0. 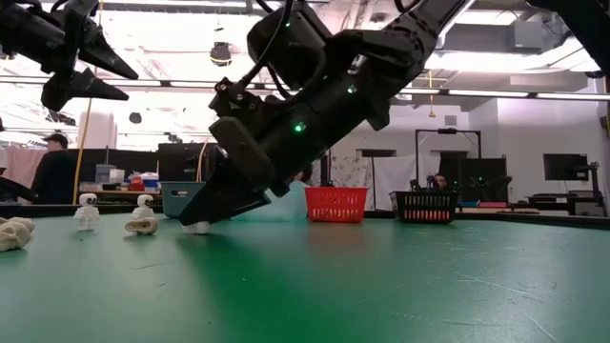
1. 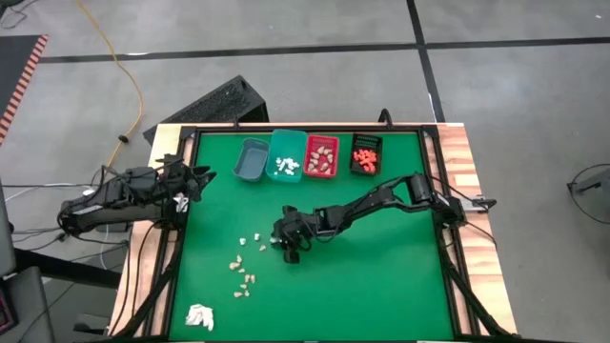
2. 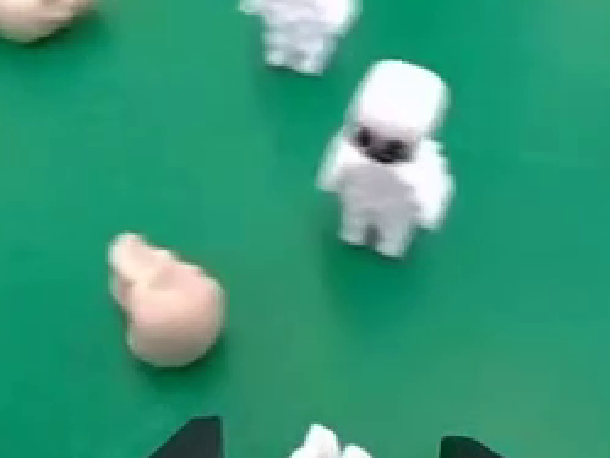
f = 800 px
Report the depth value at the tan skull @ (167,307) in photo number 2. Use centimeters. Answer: 11.3 centimeters
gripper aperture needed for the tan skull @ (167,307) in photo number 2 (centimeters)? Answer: 1.8 centimeters
